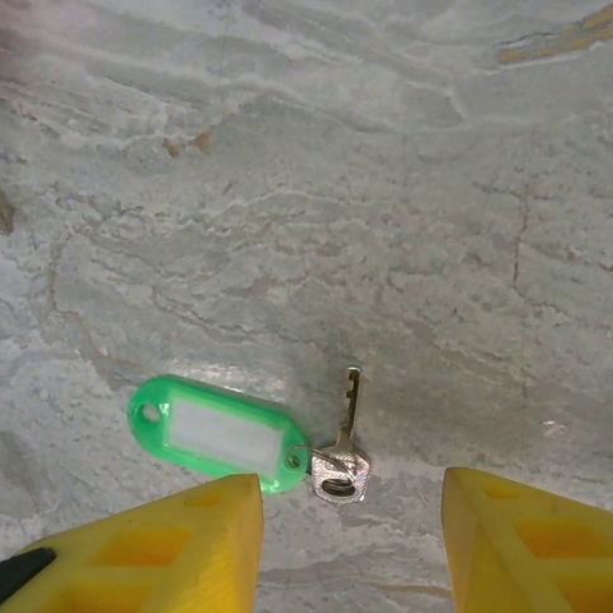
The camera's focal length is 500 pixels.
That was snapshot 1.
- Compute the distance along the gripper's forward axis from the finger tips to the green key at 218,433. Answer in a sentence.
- The green key at 218,433 is 1.2 in ahead.
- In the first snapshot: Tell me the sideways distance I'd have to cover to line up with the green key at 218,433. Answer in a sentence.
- It comes to 1.3 in left.
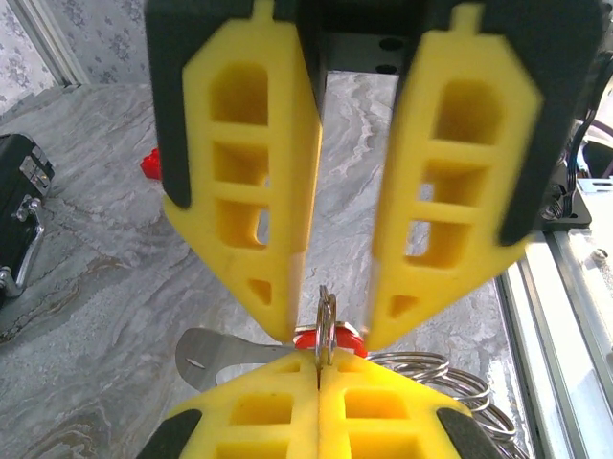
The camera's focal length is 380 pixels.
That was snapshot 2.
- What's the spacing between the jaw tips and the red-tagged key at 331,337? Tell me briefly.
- Estimated at 0.5 in.
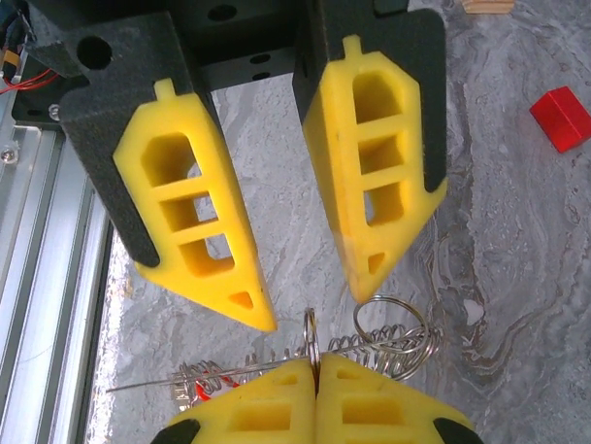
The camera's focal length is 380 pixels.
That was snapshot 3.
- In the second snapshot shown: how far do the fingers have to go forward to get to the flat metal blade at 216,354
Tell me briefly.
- About 5.6 in, forward only.
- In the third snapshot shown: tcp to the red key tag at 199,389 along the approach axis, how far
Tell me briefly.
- Something like 4.8 in.
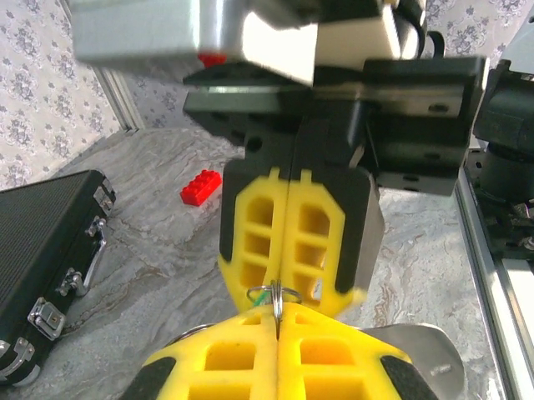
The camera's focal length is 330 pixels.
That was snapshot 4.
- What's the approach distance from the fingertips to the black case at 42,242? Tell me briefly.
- 9.4 in along the approach axis.
